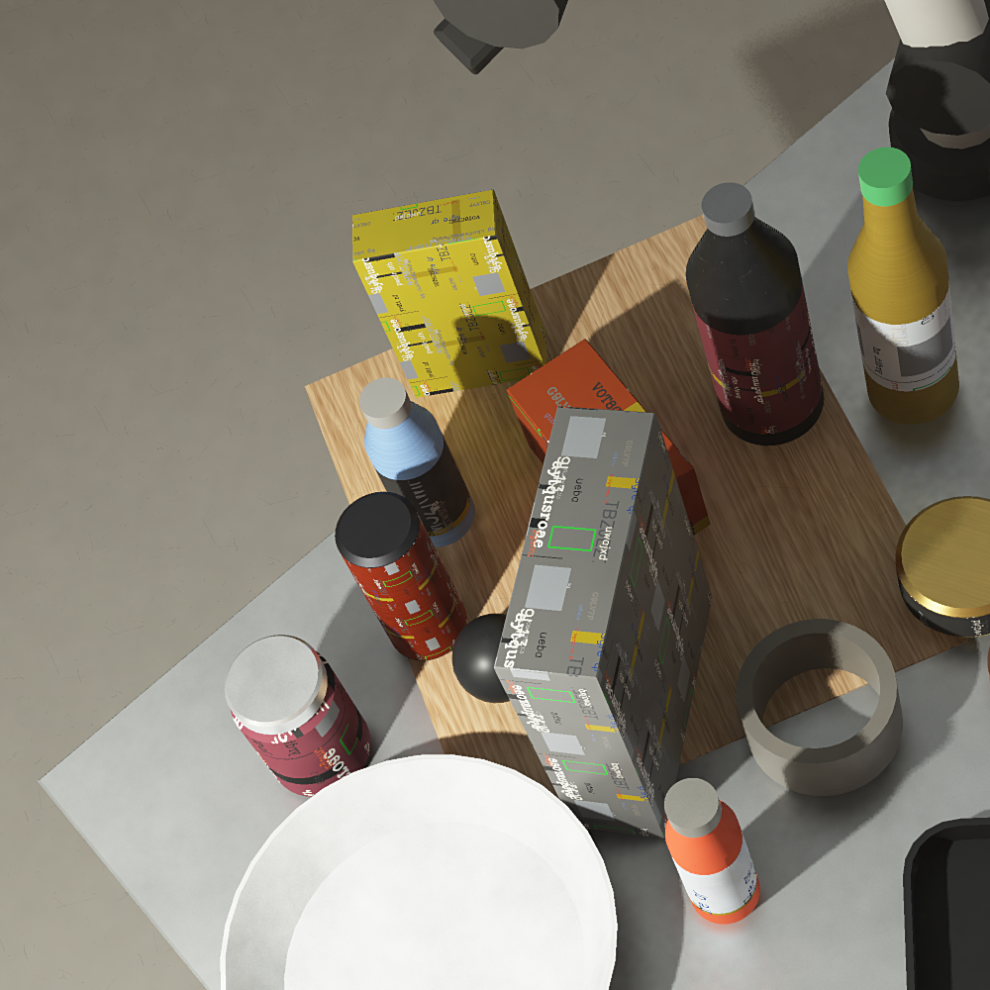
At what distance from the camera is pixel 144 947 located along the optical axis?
92.33 inches

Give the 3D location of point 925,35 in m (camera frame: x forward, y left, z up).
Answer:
(1.479, -0.276, 0.295)

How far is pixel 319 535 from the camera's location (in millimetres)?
2554

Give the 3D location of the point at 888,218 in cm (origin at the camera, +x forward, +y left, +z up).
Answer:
(134.6, -23.0, 16.2)

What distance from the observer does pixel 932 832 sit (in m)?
1.337

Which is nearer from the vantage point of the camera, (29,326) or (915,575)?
(915,575)

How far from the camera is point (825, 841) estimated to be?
1375 mm

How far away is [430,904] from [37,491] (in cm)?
138.4

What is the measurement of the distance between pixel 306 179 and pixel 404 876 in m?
1.548

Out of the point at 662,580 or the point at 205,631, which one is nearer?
the point at 662,580

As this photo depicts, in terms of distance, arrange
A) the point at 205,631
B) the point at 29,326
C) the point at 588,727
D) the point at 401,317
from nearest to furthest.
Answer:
the point at 588,727, the point at 401,317, the point at 205,631, the point at 29,326

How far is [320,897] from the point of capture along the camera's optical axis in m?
1.424

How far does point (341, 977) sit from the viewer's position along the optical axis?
1.394m

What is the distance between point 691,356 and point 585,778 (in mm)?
357

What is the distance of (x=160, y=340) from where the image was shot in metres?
2.748

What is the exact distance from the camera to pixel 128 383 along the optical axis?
8.940 ft

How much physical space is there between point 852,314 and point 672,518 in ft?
0.943
